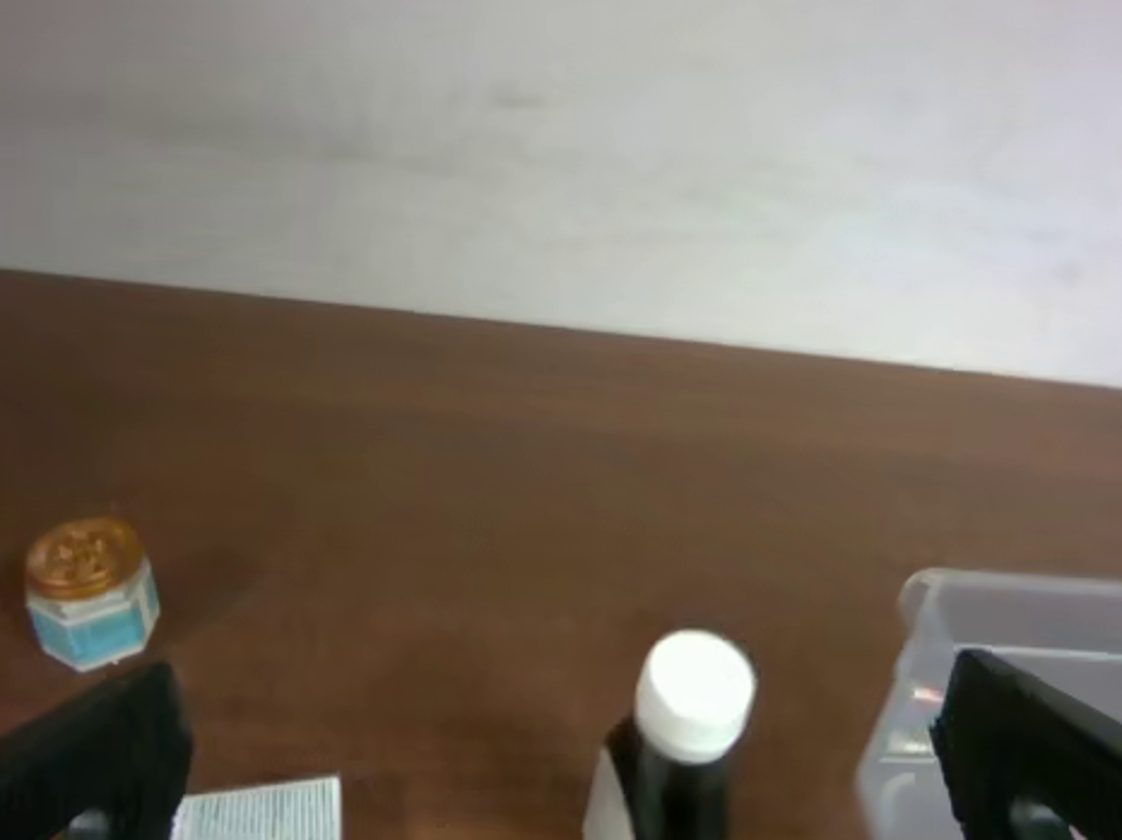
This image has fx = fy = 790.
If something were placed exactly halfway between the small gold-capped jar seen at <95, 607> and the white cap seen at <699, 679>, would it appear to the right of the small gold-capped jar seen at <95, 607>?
Yes
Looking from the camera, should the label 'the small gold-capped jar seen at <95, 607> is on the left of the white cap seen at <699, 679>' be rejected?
No
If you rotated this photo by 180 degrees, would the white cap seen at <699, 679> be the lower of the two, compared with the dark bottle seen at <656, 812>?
Yes
